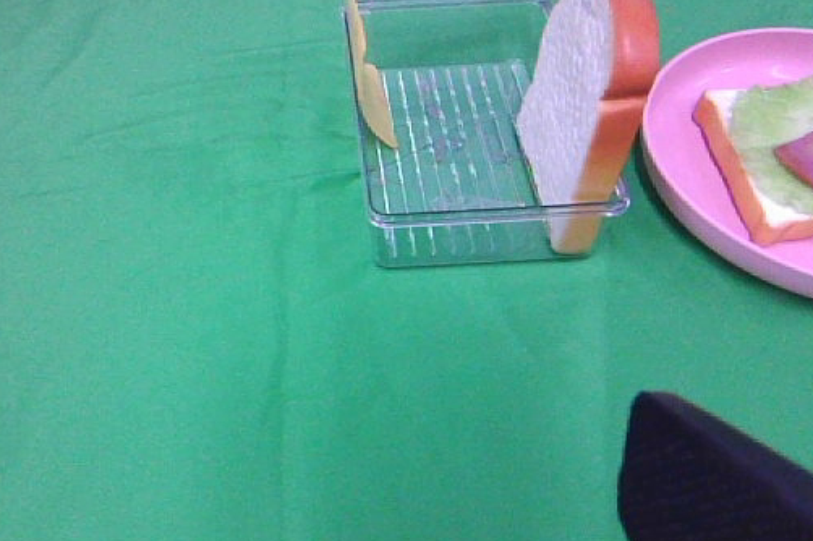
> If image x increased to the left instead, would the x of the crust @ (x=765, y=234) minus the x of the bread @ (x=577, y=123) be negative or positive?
negative
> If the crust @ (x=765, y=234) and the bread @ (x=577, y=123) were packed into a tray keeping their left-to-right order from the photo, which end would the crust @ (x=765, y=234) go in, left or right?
right
